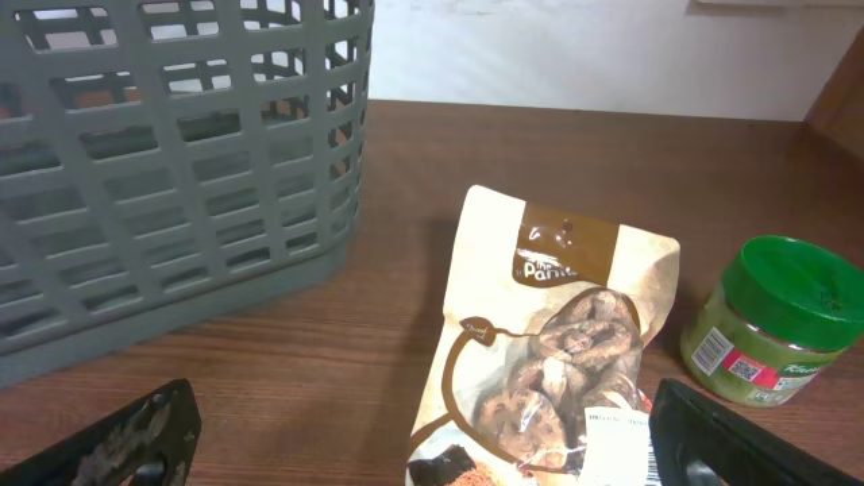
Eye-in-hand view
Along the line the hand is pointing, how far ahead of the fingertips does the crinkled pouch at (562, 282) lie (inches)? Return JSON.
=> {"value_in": 7.4}
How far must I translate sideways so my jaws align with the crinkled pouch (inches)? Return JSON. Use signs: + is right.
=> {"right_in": 3.5}
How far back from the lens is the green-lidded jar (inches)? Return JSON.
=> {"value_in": 8.8}
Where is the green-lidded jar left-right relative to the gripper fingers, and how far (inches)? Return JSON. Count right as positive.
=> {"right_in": 7.1}
